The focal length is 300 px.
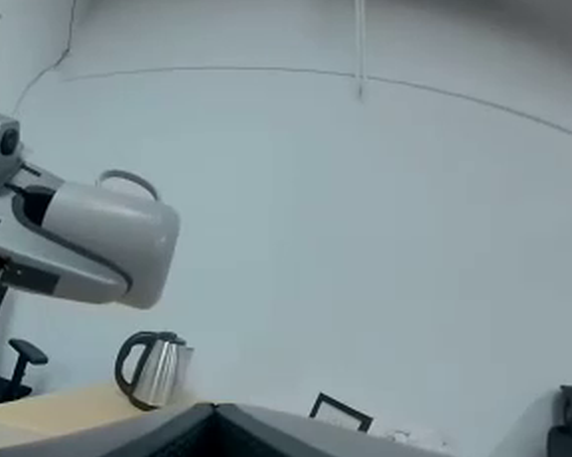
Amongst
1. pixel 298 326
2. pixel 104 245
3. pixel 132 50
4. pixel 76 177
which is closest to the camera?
pixel 104 245

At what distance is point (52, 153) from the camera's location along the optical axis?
123.1 centimetres

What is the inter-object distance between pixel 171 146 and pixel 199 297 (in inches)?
25.91

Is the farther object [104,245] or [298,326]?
[298,326]

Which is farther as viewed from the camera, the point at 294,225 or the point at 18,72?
the point at 18,72

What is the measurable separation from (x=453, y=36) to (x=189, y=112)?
4.409ft

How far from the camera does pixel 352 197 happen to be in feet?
3.666

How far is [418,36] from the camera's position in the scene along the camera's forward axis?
53.32 inches

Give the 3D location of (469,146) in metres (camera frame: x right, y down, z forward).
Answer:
(0.748, -0.335, 1.178)

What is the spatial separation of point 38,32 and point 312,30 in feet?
5.455

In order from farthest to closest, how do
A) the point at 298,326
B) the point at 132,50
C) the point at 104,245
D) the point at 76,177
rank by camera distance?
the point at 132,50 > the point at 76,177 > the point at 298,326 > the point at 104,245

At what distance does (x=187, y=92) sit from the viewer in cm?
128.6

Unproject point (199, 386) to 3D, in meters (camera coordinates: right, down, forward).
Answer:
(-0.281, 0.549, 0.922)

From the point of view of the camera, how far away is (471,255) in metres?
1.053

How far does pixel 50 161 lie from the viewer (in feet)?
3.993

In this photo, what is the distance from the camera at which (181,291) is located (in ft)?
3.361

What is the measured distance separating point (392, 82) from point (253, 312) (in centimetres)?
111.4

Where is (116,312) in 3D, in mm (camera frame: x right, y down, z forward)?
(-645, 323, 997)

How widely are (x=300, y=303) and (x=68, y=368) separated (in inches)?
38.44

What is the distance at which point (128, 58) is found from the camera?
1.387 m

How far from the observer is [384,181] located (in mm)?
1134

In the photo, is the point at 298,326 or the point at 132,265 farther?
the point at 298,326

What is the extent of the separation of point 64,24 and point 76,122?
0.993 meters
